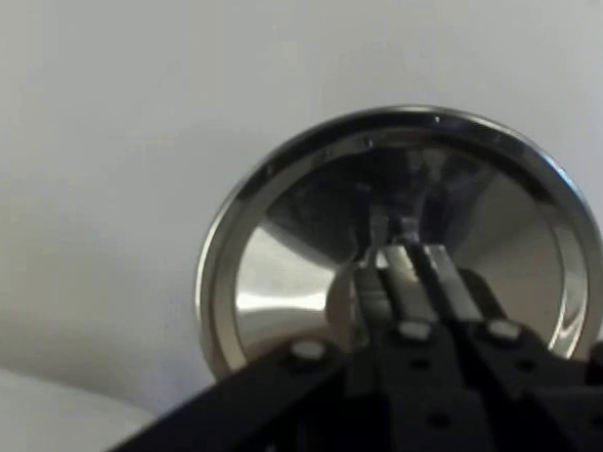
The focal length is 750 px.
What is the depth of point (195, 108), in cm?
27.6
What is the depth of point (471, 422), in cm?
9.8
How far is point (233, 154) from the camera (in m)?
0.279
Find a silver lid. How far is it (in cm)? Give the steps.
Pixel: (401, 174)
Edge pixels: (204, 247), (595, 224)
Span in the image = sqrt((595 - 204)^2 + (247 - 224)^2) = 392 px
Real span: about 9.8 cm
Distance from the camera = focal length * real span / span in the image = 750 * 9.8 / 392 = 18.8 cm
